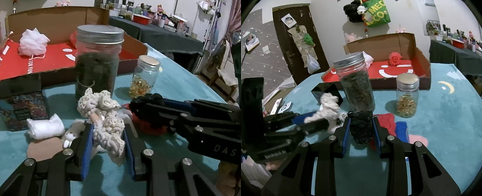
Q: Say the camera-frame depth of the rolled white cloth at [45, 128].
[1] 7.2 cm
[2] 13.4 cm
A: 2
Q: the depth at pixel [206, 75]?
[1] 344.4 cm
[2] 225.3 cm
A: 2
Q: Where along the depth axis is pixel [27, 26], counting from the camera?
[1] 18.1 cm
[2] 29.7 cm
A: 2
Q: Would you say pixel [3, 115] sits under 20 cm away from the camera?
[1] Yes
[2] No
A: 1
